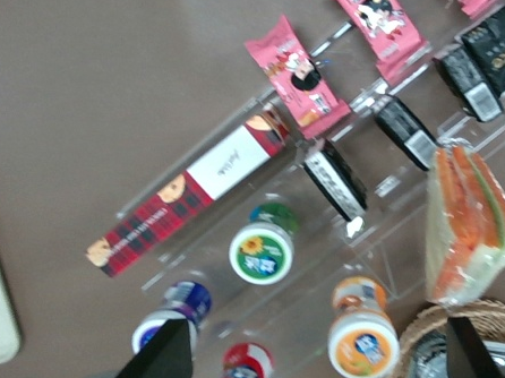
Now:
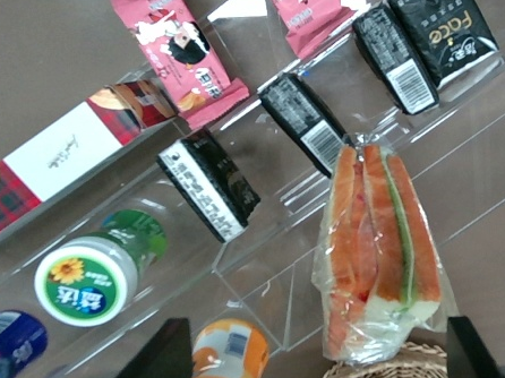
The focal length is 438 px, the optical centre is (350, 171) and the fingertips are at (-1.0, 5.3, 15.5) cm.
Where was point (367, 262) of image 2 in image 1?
[474, 225]
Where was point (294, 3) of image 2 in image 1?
[384, 40]
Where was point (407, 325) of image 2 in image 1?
[498, 267]
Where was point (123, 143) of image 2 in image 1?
[271, 154]
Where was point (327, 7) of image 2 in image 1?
[409, 41]
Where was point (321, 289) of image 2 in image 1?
[434, 248]
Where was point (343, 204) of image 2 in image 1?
[448, 189]
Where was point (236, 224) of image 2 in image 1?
[359, 208]
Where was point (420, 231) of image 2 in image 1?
[504, 203]
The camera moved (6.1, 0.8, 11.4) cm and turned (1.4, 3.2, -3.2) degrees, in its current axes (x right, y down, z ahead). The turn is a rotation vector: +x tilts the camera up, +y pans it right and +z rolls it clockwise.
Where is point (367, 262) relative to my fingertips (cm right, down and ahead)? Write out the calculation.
Same point in image 1: (474, 225)
Lens distortion: small
Corrected for the turn = (474, 225) rotated by (-1.4, -3.2, 3.2) degrees = (445, 241)
Disparity in x = 445 - 367 = 78 px
Pixels from centre = 445 - 350 = 95 px
Depth = (focal length × move right - pixels from centre × move ahead) / disparity = (438 × 6.1 - 95 × 11.4) / 78 = (2671.8 - 1083) / 78 = 1588.8 / 78 = 20.4 cm
Right of the camera = (x - centre x) × depth / focal length = (367 - 350) × 20.4 / 438 = 0.8 cm
Down from the camera = (y - centre y) × depth / focal length = (262 - 171) × 20.4 / 438 = 4.2 cm
Offset = (right, down, depth) - fingertips = (0.8, 4.2, 20.4) - (-1.0, 5.3, 15.5) = (1.8, -1.1, 4.9) cm
If I closed now, would that point be between the fingertips? no
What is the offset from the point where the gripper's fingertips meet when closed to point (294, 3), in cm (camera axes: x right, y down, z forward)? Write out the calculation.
Same point in image 1: (384, 40)
Lens distortion: small
Corrected for the turn = (384, 40) rotated by (-1.4, -3.2, 3.2) degrees = (366, 53)
Disparity in x = 366 - 294 = 72 px
Pixels from centre = 366 - 350 = 16 px
Depth = (focal length × move right - pixels from centre × move ahead) / disparity = (438 × 6.1 - 16 × 11.4) / 72 = (2671.8 - 182.4) / 72 = 2489.4 / 72 = 34.6 cm
Right of the camera = (x - centre x) × depth / focal length = (294 - 350) × 34.6 / 438 = -4.4 cm
Down from the camera = (y - centre y) × depth / focal length = (3 - 171) × 34.6 / 438 = -13.3 cm
Offset = (right, down, depth) - fingertips = (-4.4, -13.3, 34.6) - (-1.0, 5.3, 15.5) = (-3.4, -18.6, 19.1) cm
If I closed now, would that point be between the fingertips? no
